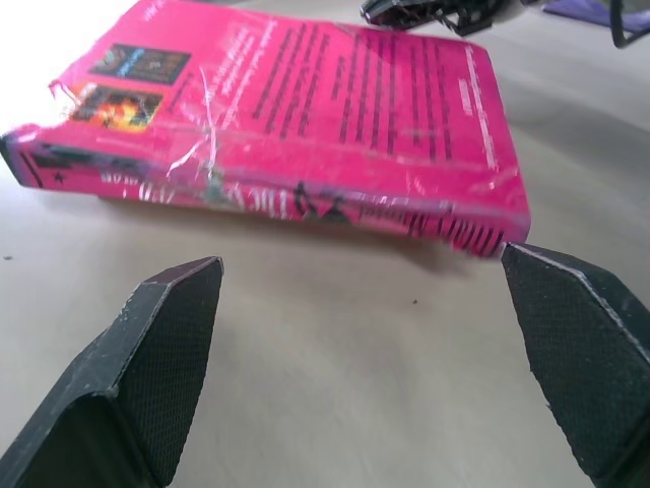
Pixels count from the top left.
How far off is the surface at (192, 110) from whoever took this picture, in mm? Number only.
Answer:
172
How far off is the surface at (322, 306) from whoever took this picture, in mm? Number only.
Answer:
160
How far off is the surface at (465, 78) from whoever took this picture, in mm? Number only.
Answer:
217
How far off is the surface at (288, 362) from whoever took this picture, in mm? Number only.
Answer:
144
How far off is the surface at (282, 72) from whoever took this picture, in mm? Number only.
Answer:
199
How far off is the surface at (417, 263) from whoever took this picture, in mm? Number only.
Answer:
177
